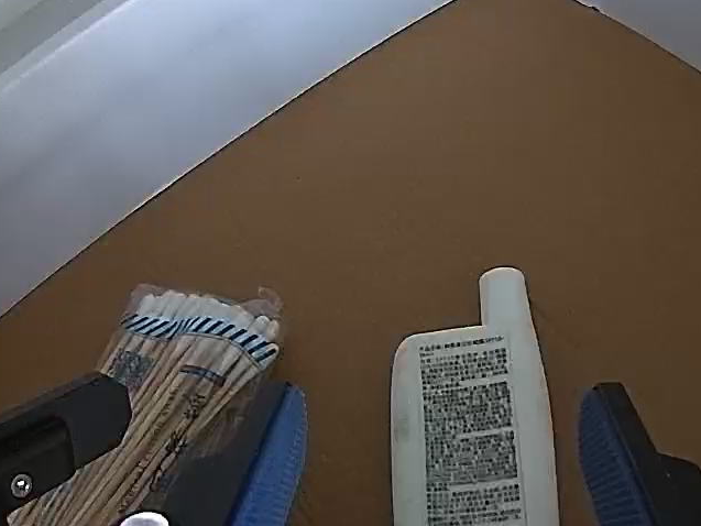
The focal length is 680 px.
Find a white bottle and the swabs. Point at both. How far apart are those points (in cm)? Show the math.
White bottle: at (475, 451), depth ≈ 18.4 cm
Swabs: at (184, 385), depth ≈ 19.7 cm
Offset across the image ≈ 9.1 cm
Depth offset = 19.7 - 18.4 = 1.3 cm
Total distance = √(offset across the image² + depth offset²) = √(9.1² + 1.3²) = 9.2 cm
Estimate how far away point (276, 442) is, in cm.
10.0
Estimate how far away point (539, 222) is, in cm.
24.3
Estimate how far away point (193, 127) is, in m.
0.280
